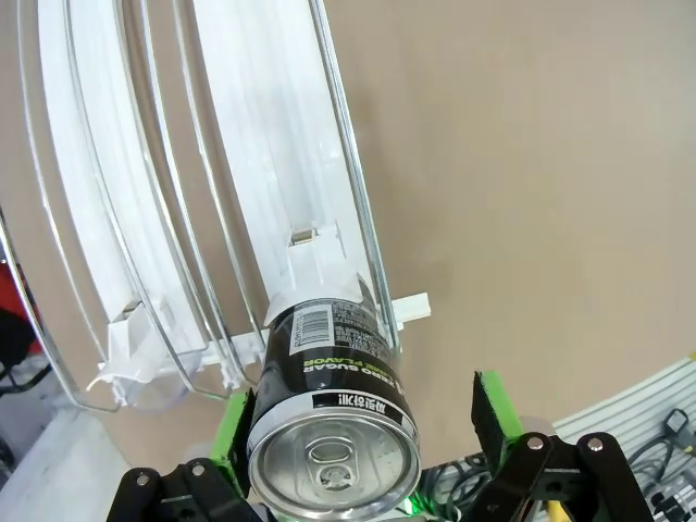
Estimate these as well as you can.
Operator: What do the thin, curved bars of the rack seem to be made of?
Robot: They seem to be made of metal wire.
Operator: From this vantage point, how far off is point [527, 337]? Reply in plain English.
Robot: Point [527, 337] sits about 27.5 centimetres away.
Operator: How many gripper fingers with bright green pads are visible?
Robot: Two
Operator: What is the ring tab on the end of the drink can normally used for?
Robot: It is pulled up to open the can.
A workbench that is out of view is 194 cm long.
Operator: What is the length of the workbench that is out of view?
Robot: 194 cm
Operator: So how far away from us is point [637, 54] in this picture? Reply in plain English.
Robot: Roughly 20.6 centimetres.
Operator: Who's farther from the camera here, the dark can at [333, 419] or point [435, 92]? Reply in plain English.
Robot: That's point [435, 92].
